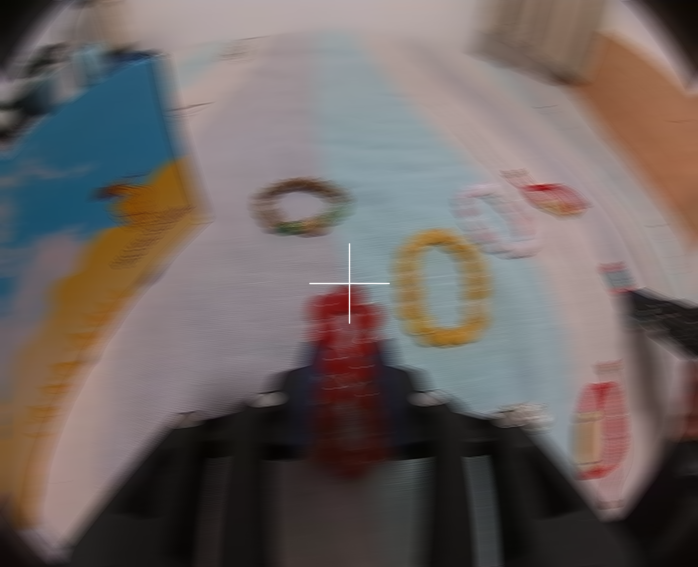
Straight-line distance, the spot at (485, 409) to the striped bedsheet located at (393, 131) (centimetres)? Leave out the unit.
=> 28.1
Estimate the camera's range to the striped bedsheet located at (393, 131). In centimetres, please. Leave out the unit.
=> 26.3
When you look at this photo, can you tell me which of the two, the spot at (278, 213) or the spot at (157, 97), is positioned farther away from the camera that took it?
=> spot at (278, 213)
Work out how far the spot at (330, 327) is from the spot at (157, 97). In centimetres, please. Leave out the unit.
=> 14.9
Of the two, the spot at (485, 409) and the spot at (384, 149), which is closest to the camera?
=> spot at (485, 409)
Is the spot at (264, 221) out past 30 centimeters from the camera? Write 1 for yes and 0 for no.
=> 0
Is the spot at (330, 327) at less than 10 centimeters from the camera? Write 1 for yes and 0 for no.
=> 0
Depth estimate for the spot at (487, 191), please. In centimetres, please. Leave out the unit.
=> 20.2
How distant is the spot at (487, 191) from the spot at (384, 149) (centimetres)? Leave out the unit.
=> 10.5
